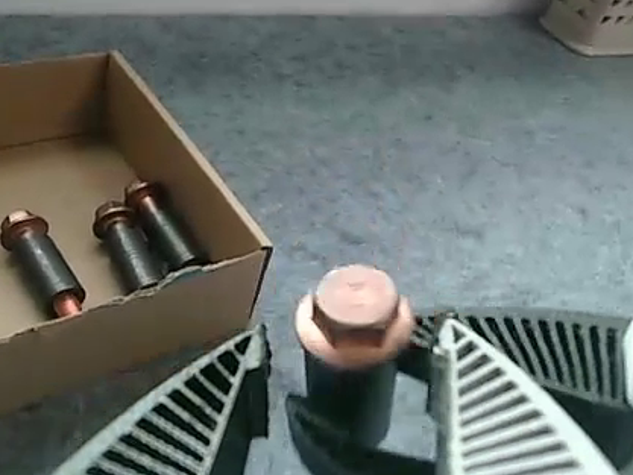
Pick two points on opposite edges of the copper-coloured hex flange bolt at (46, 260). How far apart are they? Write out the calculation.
Real size ≈ 1.6 cm
Endpoints: (26, 275), (59, 252)
Size in the image = √((59 − 26)² + (275 − 252)²) = 40 px
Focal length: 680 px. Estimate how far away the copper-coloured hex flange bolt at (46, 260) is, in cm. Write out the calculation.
Depth = focal length × real size / size in the image = 680 × 1.6 / 40 = 27.2 cm
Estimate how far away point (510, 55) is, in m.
0.579
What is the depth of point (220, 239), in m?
0.301
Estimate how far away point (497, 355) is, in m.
0.114
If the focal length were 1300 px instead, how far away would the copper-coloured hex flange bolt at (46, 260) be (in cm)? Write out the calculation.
Depth = focal length × real size / size in the image = 1300 × 1.6 / 40 = 52.0 cm
